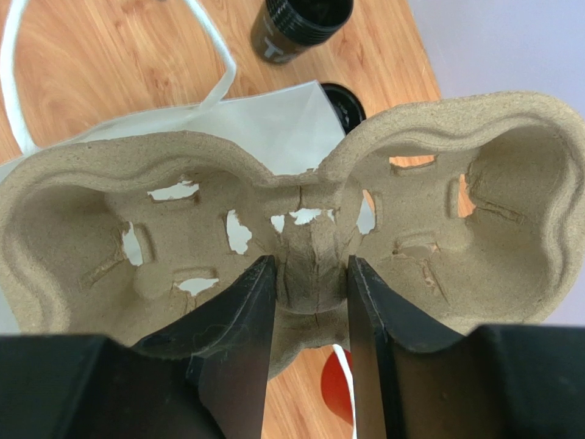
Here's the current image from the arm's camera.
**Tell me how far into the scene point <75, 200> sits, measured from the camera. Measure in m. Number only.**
0.145

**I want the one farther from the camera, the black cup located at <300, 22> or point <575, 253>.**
black cup located at <300, 22>

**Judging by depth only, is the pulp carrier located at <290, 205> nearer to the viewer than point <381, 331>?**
No

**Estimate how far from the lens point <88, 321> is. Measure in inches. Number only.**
6.1

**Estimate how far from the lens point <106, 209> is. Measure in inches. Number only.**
6.4

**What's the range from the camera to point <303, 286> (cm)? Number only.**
13.9

